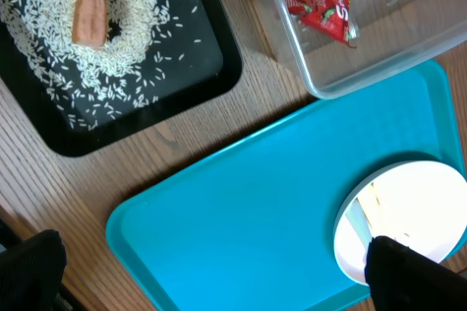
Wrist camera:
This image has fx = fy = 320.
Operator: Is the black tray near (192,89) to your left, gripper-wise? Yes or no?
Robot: yes
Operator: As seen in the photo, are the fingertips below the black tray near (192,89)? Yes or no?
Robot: Yes.
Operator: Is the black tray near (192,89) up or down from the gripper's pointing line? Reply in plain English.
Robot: To aim directly at the black tray near (192,89), the end effector must shift, in its own frame, down.
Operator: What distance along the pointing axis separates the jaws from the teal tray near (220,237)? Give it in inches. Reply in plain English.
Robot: Measured along the approach axis, the fingertips are short of the teal tray near (220,237) by 8.7 inches.
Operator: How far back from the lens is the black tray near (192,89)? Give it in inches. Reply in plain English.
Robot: The black tray near (192,89) sits 12.4 inches from the camera.
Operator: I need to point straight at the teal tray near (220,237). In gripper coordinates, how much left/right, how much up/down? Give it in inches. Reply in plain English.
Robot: The in-plane displacement from the gripper axis to the teal tray near (220,237) amounts to 0.2 inches right and 8.2 inches down.
